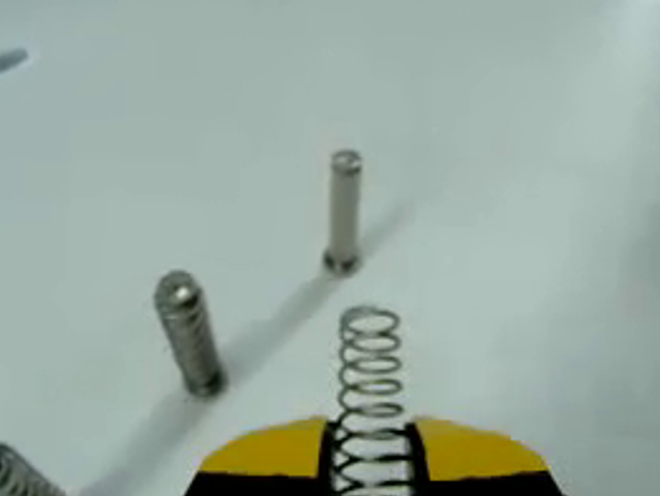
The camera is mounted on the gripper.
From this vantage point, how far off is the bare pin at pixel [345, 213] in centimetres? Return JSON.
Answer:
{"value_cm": 21.1}
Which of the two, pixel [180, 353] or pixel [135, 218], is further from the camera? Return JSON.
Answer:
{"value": "pixel [135, 218]"}
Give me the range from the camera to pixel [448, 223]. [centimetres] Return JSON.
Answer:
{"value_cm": 25.6}
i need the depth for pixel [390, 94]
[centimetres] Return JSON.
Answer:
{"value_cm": 33.8}
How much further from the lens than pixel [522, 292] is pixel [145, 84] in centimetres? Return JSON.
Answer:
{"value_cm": 11.4}
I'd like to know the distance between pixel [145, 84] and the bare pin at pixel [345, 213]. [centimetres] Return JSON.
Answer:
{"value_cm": 21.0}
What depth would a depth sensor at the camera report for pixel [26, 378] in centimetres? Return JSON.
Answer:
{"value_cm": 18.8}
